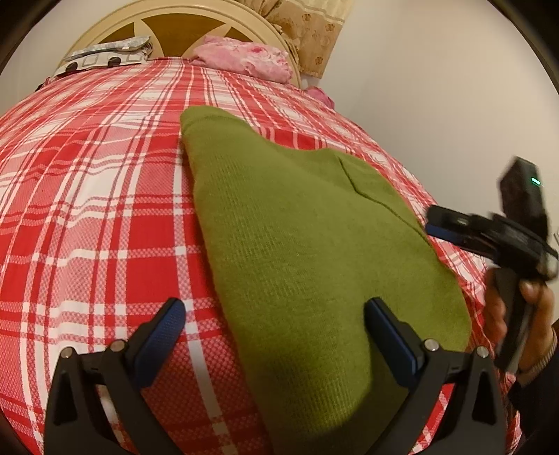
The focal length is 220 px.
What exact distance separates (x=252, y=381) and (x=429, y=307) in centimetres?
15.4

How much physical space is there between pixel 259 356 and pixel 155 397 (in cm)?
5.4

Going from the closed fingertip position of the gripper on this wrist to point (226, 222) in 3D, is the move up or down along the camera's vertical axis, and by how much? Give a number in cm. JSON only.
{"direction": "up", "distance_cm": 4.4}

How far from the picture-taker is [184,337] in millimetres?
91

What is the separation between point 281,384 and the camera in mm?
74

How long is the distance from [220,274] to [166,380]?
0.060 m

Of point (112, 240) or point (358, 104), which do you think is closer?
point (112, 240)

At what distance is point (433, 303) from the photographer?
0.472 ft

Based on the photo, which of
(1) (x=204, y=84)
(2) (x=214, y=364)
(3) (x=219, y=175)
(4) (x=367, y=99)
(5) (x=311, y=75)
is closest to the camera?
(2) (x=214, y=364)

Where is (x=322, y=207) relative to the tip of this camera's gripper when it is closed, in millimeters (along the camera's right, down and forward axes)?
(33, -57, 8)

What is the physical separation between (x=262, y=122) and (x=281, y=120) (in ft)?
0.198

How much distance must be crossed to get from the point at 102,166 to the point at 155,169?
56 millimetres

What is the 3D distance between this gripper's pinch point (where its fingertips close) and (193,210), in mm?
83

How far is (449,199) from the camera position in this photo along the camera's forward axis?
2.973 feet

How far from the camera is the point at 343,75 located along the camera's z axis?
123.9 centimetres

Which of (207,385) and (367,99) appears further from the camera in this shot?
(367,99)

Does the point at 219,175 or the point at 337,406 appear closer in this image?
the point at 337,406

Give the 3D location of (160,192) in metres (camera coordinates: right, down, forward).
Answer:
(-0.087, -0.037, 0.146)

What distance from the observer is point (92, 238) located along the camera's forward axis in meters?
0.100

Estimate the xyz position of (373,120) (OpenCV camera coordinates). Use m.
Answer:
(0.777, -0.931, 1.339)

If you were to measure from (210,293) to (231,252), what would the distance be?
0.029m

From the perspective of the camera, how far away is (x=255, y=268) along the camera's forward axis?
0.314 ft

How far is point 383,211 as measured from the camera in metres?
0.183

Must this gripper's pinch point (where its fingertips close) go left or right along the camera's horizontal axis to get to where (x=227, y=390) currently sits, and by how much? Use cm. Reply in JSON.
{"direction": "left", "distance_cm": 2.2}

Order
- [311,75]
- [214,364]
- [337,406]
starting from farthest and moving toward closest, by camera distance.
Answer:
[311,75]
[214,364]
[337,406]

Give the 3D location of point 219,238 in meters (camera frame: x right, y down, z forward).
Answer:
(-0.028, -0.001, 0.108)

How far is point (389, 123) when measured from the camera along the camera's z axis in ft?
3.979
